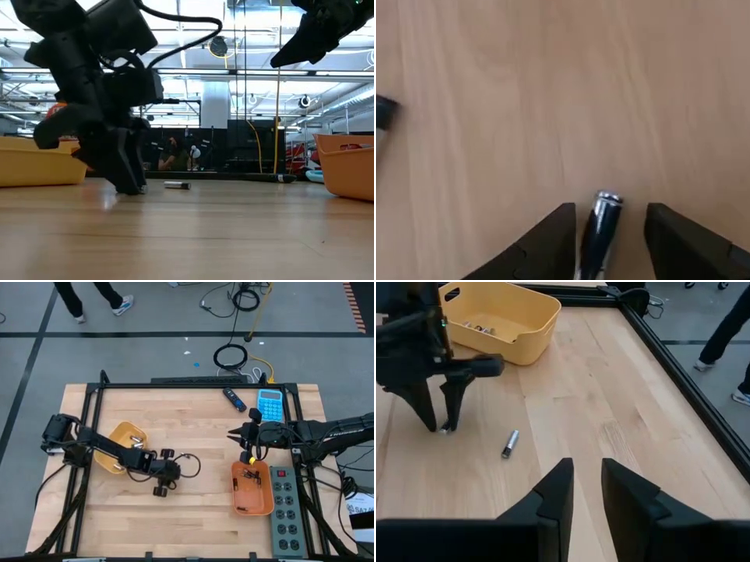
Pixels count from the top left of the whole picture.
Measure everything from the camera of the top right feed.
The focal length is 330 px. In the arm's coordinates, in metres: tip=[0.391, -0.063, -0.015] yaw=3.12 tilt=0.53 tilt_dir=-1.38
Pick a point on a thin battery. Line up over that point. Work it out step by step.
Thin battery: at (594, 248)
Spot straight below the gripper: (619, 217)
Offset right in the picture ~ -0.007 m
Offset up in the picture ~ -0.009 m
Picture right, in the arm's axes = (cos(yaw), sin(yaw)) = (cos(3.12), sin(3.12)) = (-1.000, 0.022)
Picture up, in the arm's axes = (-sin(yaw), cos(yaw)) = (-0.022, -1.000)
Move = offset right * picture right + offset up * picture up = -0.007 * (-1.000, 0.022) + (-0.009) * (-0.022, -1.000) = (0.007, 0.009) m
Goal = tip + move = (0.391, -0.063) + (0.007, 0.009) = (0.398, -0.054) m
Length of the move = sqrt(0.007**2 + 0.009**2) = 0.011 m
Lined up before the move (within 0.02 m)? 0.011 < 0.02, so yes
